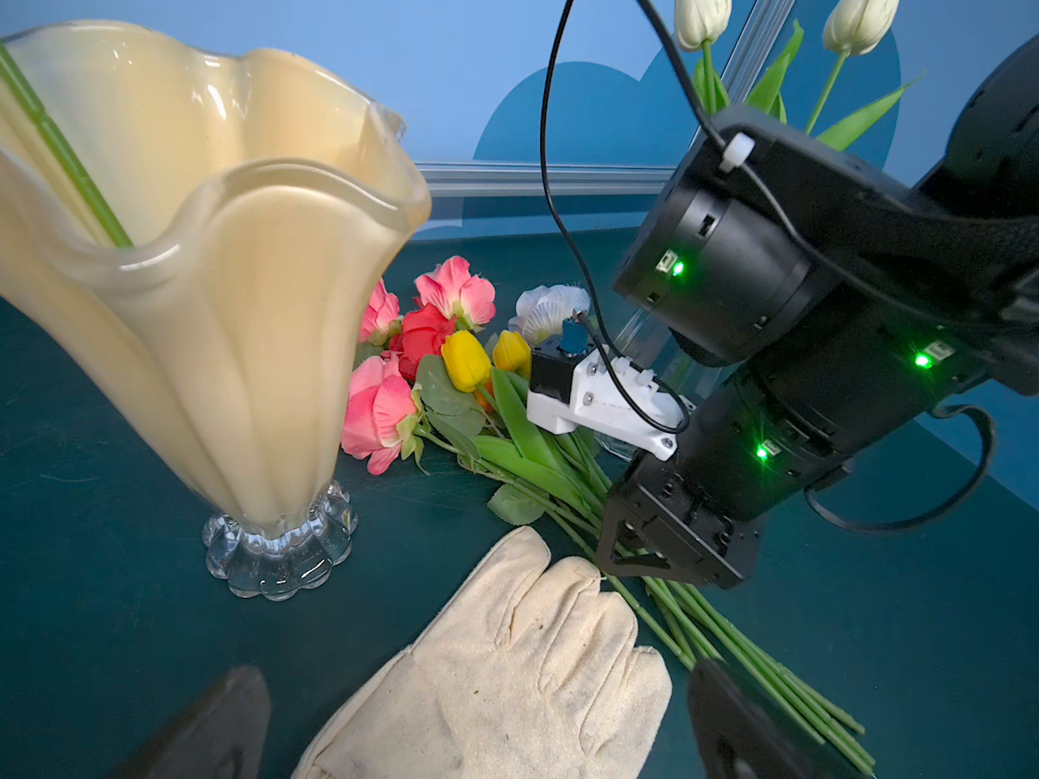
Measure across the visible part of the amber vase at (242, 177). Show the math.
Real size ≈ 12.3 cm
Endpoints: (65, 349), (342, 81)
Size in pixels = √((342 − 65)² + (349 − 81)²) = 385 px
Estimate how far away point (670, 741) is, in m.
0.25
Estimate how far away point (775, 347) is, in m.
0.17
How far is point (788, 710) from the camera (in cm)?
26.9
